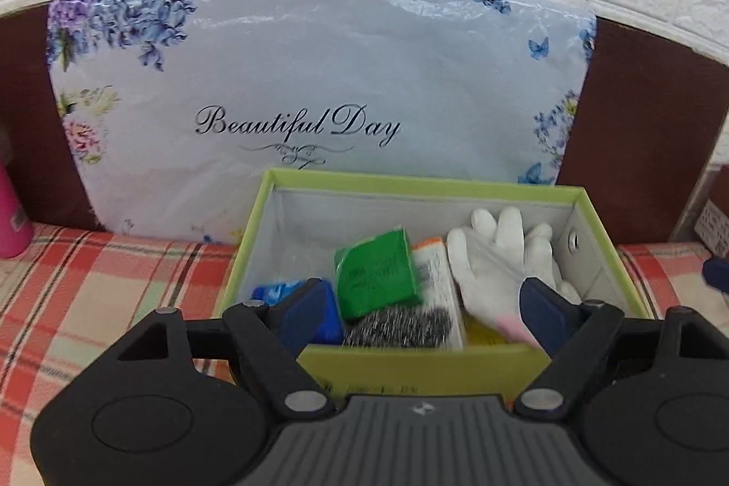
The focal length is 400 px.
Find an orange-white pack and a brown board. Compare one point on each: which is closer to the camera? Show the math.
Orange-white pack: at (439, 286), depth ≈ 28.5 cm
Brown board: at (650, 124), depth ≈ 34.8 cm
Compare the depths: 28.5 < 34.8
Closer to the camera: orange-white pack
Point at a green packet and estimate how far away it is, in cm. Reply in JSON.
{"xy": [377, 272], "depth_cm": 28.6}
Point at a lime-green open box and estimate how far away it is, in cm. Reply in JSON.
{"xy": [428, 186], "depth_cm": 32.9}
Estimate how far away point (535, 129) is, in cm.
33.6
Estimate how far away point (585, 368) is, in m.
0.07
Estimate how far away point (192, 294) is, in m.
0.30
